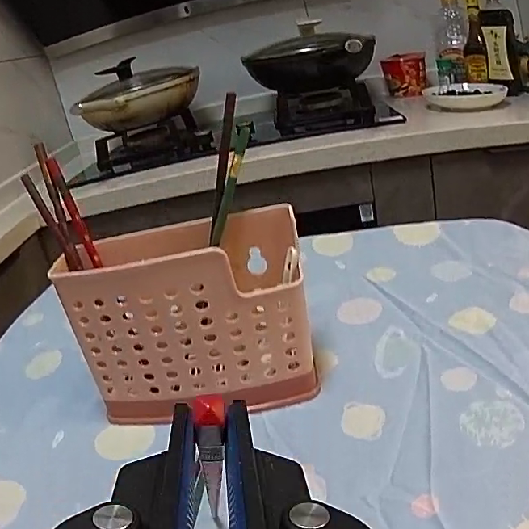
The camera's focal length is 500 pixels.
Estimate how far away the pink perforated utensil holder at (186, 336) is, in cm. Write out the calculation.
Physical span ≈ 18.1 cm
Edge pixels: (78, 345), (306, 299)
Span in pixels = √((306 − 78)² + (345 − 299)²) = 233 px
Depth = focal length × physical span ÷ span in pixels = 500 × 18.1 ÷ 233 = 38.8 cm
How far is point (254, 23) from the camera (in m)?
1.274
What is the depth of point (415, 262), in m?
0.543
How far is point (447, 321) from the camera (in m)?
0.434
